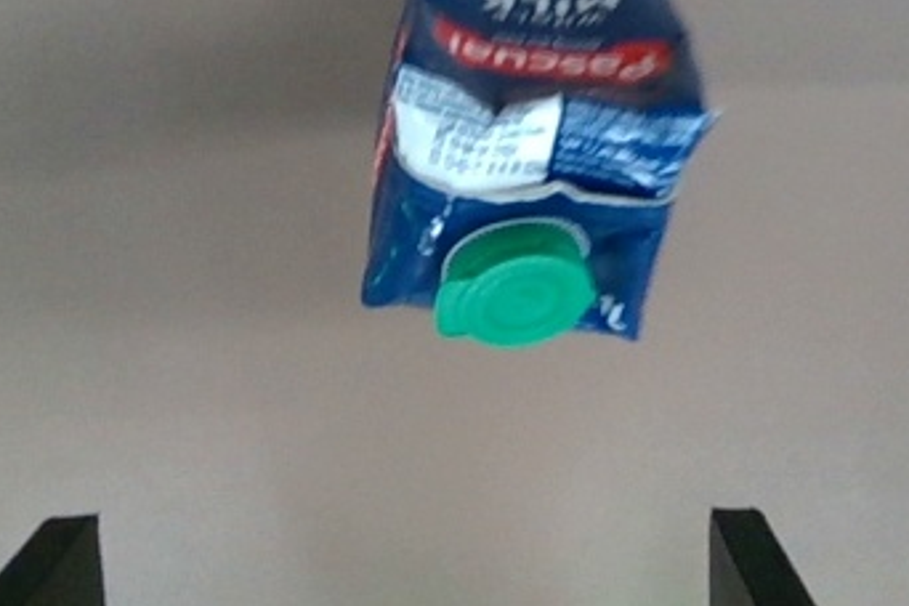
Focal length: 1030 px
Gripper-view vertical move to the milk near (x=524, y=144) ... up
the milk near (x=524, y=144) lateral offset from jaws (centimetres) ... right: 2.1
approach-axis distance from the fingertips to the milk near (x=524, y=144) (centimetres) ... 5.0
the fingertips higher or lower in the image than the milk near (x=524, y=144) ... lower
